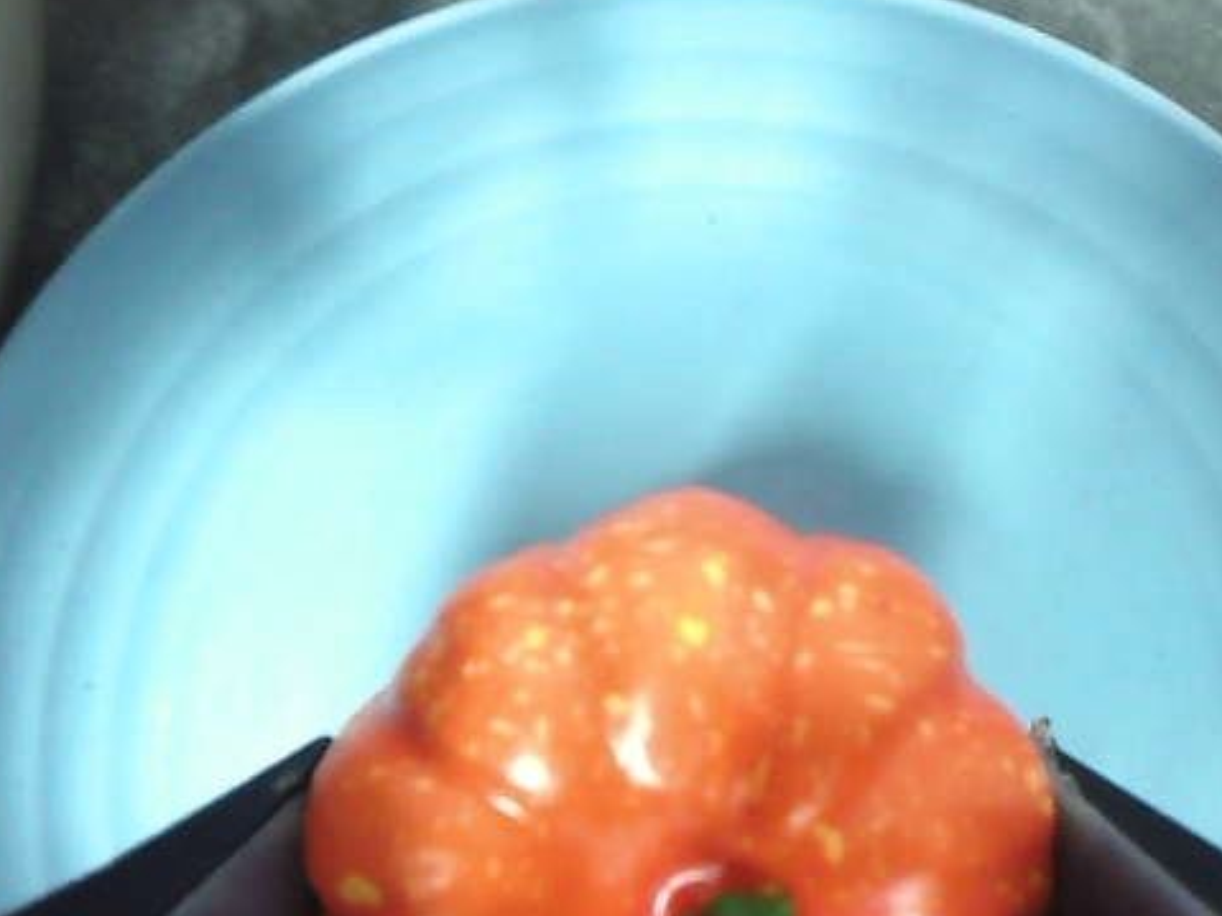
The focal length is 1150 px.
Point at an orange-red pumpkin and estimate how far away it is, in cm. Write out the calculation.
Pixel: (687, 679)
Edges: (307, 826), (1052, 826)
Apparent size = 1052 - 307 = 745 px
Physical size ≈ 7.1 cm
Distance = focal length × physical size / apparent size = 1150 × 7.1 / 745 = 11.0 cm
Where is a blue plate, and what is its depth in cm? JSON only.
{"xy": [738, 246], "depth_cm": 16.2}
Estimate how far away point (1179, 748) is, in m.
0.16
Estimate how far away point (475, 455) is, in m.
0.16
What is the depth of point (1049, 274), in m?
0.16
